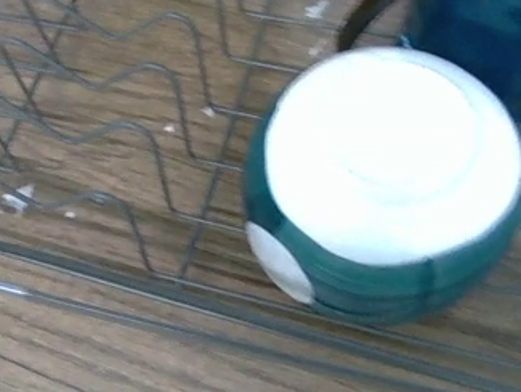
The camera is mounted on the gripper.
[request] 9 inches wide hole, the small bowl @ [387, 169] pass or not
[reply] Yes
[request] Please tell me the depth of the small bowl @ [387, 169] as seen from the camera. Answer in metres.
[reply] 0.218 metres
